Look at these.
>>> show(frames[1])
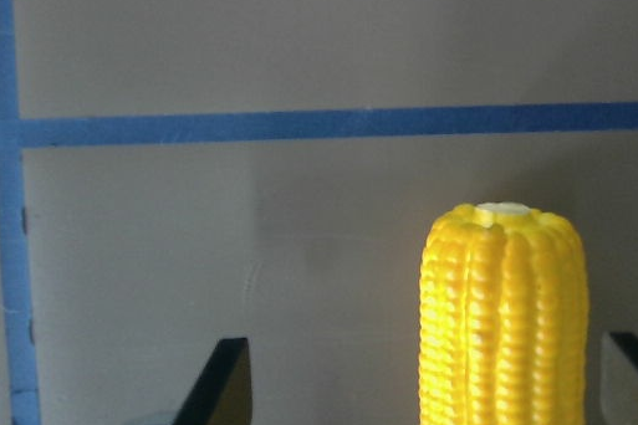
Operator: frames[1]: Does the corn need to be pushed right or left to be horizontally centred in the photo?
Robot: left
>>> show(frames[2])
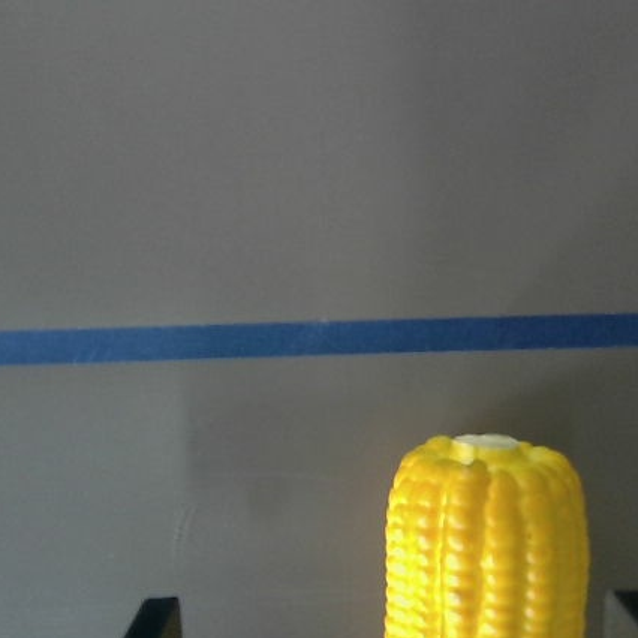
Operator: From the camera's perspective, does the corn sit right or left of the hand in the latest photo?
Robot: right
